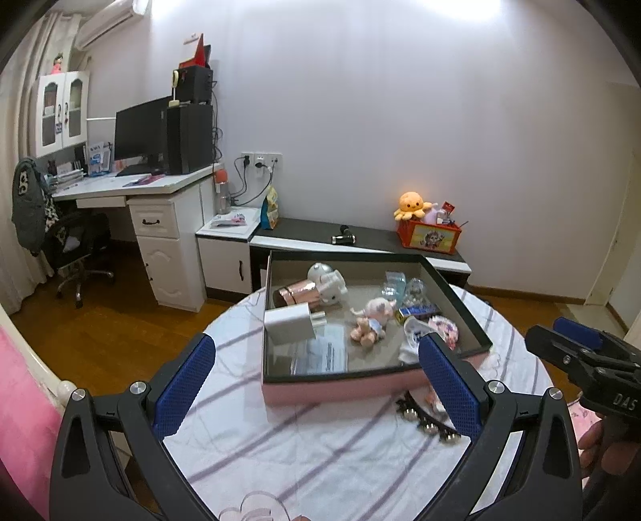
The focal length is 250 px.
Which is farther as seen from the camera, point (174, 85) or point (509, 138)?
point (509, 138)

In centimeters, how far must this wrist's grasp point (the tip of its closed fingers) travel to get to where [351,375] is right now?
11.7

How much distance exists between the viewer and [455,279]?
3.872 ft

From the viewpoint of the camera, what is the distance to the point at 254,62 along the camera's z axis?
40.06 inches

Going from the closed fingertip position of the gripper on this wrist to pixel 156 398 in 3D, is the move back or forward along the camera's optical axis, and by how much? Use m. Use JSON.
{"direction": "back", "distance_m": 0.072}

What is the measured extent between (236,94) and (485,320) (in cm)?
152.0

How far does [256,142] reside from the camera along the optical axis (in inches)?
50.37

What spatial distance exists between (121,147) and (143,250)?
2.676 feet

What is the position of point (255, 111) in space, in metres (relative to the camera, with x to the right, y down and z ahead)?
(-0.331, -0.858, 1.180)

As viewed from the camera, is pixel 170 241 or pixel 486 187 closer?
pixel 170 241

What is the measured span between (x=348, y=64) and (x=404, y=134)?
0.503 metres

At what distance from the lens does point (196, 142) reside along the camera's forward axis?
107.8cm

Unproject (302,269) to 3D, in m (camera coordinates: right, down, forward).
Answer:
(-0.020, 0.011, 0.416)

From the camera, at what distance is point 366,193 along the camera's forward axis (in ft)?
4.508

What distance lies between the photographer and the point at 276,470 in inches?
6.57

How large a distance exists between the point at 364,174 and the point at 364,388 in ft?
4.206

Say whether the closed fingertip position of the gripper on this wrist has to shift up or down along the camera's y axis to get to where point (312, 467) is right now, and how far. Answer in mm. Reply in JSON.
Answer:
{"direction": "down", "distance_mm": 156}

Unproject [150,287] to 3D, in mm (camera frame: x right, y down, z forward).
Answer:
(-1099, 161, 1391)

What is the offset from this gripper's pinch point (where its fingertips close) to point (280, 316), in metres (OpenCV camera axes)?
(-0.035, 0.021, 0.125)

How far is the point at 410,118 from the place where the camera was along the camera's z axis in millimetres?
1121

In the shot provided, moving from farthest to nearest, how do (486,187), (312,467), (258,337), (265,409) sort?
(486,187) → (258,337) → (265,409) → (312,467)

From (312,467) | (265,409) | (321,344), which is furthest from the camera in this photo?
(321,344)

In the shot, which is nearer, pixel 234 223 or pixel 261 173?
pixel 234 223

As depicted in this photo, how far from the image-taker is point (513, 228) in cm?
133.6

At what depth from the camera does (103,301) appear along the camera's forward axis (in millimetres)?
1187

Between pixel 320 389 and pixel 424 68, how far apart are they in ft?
5.023

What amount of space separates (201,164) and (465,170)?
1.528m
